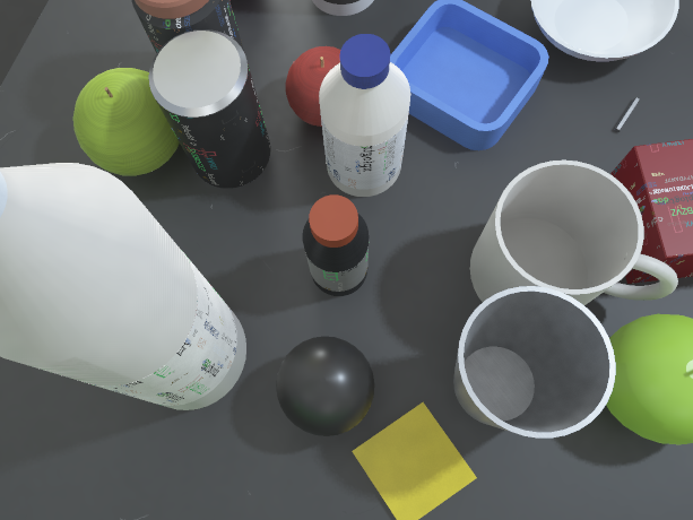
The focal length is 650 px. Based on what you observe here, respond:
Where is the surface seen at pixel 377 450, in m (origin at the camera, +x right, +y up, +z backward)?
(0.021, -0.133, -0.458)

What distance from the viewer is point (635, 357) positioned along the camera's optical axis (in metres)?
0.41

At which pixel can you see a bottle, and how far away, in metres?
(336,245), 0.404 metres

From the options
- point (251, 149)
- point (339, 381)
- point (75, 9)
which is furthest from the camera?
point (75, 9)

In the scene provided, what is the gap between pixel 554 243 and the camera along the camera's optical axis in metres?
0.50

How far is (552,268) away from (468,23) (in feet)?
0.70

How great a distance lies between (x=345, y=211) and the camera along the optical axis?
40.0 cm

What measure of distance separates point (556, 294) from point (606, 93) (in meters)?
0.24

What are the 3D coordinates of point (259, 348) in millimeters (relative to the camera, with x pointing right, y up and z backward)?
(-65, -67, -485)

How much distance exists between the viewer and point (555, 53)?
55.5 cm

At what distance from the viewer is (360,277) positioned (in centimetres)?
47.1

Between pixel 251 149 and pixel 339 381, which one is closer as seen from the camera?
pixel 339 381

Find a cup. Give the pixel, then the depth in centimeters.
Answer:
(534, 363), 46.4 centimeters

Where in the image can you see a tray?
(468, 71)

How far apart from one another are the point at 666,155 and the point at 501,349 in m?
0.17

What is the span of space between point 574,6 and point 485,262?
0.26m

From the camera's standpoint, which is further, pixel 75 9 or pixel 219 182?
pixel 75 9

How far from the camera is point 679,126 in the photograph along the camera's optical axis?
53.2cm

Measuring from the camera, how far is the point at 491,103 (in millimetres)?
539

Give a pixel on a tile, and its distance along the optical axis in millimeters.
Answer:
(414, 465), 455 millimeters

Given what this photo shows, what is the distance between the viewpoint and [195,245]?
1.676 ft
